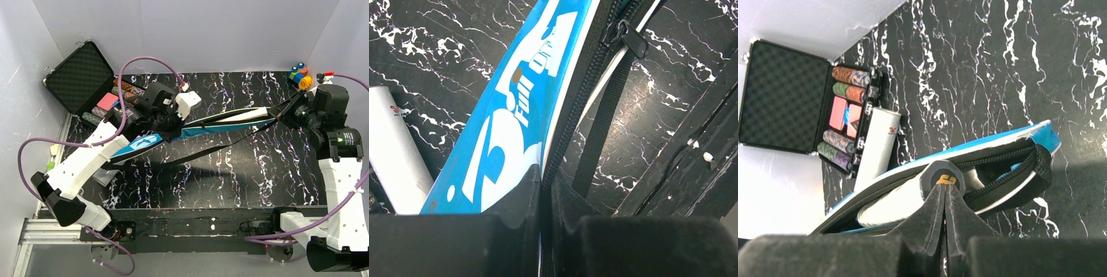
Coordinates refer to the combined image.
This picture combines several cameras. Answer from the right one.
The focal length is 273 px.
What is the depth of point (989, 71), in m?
0.52
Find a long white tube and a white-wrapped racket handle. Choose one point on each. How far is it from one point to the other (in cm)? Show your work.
Long white tube: pixel (879, 145), depth ≈ 64.1 cm
White-wrapped racket handle: pixel (888, 205), depth ≈ 21.9 cm
Difference in the image plane ≈ 12.9 cm
Depth difference = 64.1 − 21.9 = 42.2 cm
Straight-line distance = √(difference in the image plane² + depth difference²) = √(12.9² + 42.2²) = 44.1 cm
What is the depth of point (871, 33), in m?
0.77
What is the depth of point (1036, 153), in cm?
17.1
